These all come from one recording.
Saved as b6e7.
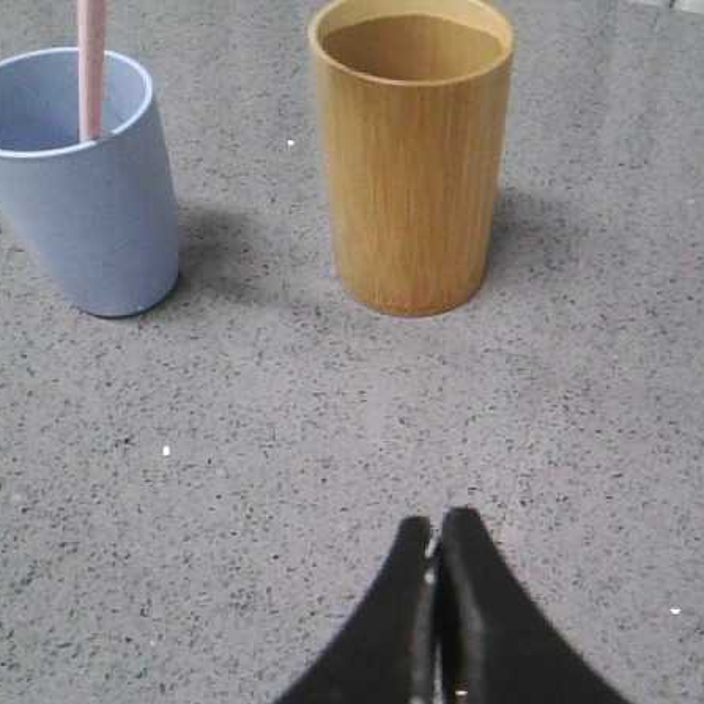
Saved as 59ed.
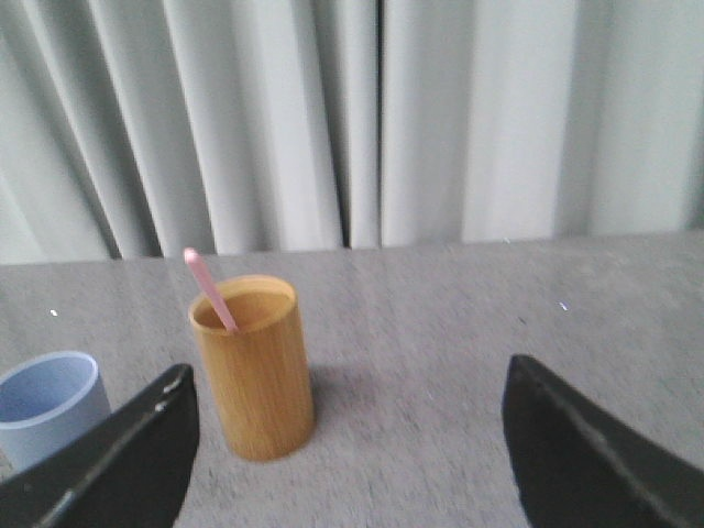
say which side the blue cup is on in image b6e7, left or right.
left
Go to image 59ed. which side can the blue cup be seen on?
left
